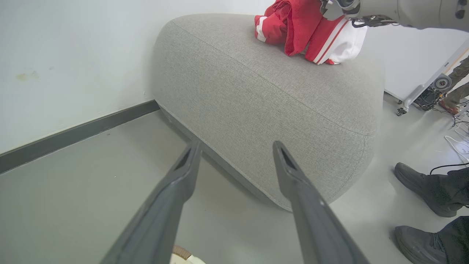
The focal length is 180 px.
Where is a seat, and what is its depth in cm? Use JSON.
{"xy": [257, 95], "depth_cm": 33.9}
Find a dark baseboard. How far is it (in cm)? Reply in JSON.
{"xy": [73, 135], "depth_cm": 47.5}
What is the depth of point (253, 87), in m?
0.34
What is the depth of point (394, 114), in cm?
135.7
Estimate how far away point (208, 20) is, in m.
0.42
